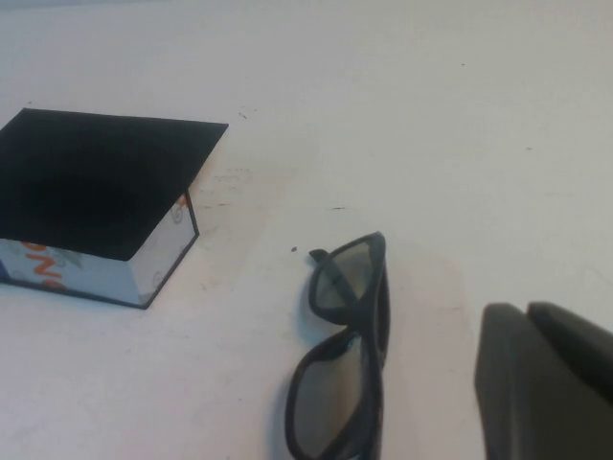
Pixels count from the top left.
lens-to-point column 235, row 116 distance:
0.482 meters
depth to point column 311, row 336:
0.299 meters
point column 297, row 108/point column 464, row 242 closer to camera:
Point column 464, row 242
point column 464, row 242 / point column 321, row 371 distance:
0.126 meters
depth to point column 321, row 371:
0.276 meters
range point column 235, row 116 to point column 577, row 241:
0.279 meters
